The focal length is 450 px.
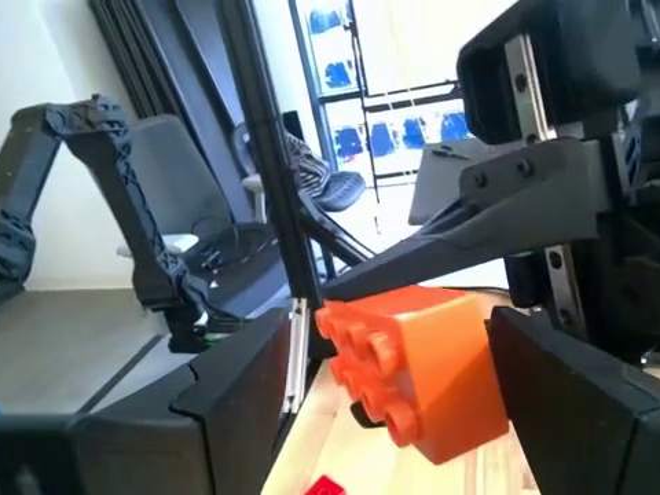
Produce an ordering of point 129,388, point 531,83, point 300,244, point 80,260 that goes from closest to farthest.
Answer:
point 531,83, point 300,244, point 129,388, point 80,260

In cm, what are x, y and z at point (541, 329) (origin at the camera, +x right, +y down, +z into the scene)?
(4.3, 1.7, 8.9)

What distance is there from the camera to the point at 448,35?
9.334 ft

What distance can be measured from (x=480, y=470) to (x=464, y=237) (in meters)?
0.42

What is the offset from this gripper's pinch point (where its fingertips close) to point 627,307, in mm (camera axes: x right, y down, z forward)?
(78, 0, 27)

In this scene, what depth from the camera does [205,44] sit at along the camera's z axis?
278.8 cm

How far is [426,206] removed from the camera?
0.96 m

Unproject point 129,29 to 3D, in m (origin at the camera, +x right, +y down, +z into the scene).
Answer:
(-1.118, -1.222, 2.547)

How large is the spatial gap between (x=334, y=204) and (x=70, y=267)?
2.24 meters

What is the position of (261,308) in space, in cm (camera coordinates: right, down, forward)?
(-23.8, 21.6, 159.7)

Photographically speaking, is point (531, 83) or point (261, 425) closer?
point (261, 425)

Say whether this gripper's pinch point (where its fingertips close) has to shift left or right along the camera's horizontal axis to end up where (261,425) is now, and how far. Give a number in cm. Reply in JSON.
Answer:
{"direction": "left", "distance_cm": 2.9}

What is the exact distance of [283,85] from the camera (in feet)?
11.11

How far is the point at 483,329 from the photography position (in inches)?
3.73

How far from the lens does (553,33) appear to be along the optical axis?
135mm

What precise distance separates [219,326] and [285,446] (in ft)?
0.95

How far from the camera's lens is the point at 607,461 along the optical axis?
0.06m

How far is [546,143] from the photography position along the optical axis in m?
0.13

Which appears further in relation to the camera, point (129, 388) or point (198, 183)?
point (129, 388)

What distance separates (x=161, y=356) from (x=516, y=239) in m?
2.41

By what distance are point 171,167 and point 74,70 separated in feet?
4.61

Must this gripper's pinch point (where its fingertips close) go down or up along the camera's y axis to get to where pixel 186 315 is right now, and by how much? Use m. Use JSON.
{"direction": "down", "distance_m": 0.094}

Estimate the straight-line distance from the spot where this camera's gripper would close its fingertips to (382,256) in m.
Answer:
0.03

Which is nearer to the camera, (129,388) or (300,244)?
(300,244)

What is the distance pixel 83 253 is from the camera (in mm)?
3151

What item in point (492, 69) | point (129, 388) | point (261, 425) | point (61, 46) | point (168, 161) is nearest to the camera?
point (261, 425)

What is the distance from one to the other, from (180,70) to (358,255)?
8.258ft
